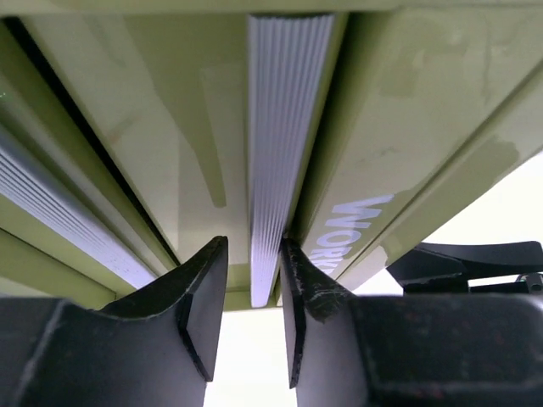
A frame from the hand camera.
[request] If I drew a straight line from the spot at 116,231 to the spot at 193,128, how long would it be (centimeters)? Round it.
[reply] 6cm
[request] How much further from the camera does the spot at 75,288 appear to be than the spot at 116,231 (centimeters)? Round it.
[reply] 8cm
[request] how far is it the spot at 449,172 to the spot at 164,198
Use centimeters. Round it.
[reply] 9cm
